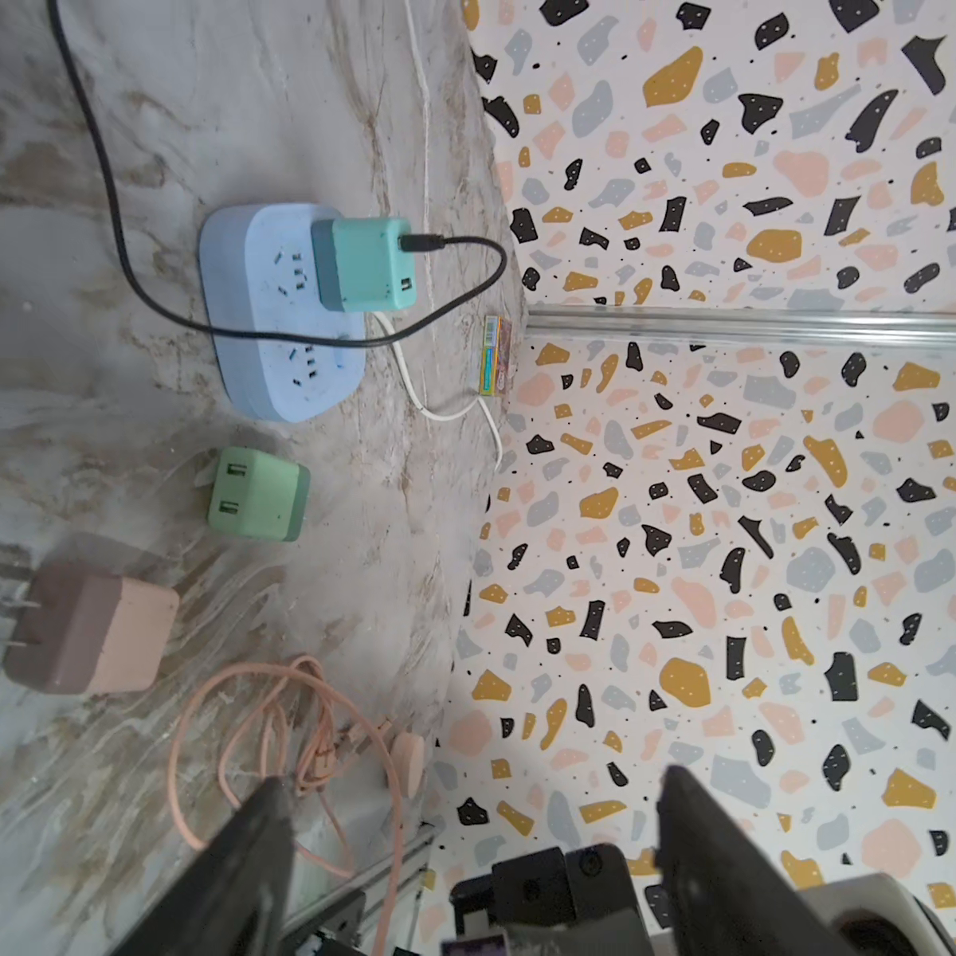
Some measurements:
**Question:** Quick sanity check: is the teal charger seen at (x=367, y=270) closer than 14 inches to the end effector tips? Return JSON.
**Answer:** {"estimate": true}

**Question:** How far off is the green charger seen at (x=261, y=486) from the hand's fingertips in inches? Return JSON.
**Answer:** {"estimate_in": 8.2}

